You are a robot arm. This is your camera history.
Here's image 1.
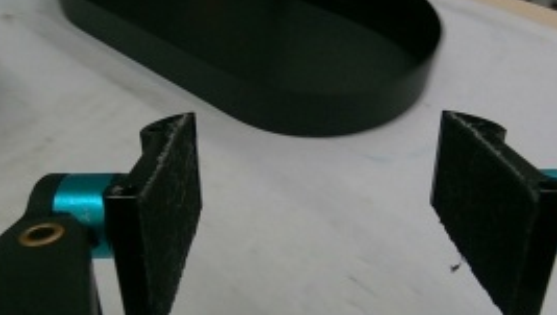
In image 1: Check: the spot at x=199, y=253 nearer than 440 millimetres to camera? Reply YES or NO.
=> YES
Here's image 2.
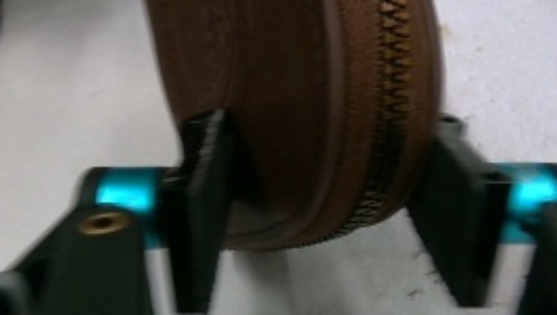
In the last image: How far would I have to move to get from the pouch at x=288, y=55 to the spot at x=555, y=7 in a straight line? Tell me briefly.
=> Around 151 millimetres.
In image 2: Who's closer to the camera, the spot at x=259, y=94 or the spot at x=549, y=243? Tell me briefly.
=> I'd say the spot at x=549, y=243.
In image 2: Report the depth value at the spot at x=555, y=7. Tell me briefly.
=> Close to 181 millimetres.
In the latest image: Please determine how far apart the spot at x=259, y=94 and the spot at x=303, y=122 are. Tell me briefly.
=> About 14 millimetres.
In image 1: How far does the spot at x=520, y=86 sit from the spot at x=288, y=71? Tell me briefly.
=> About 143 millimetres.
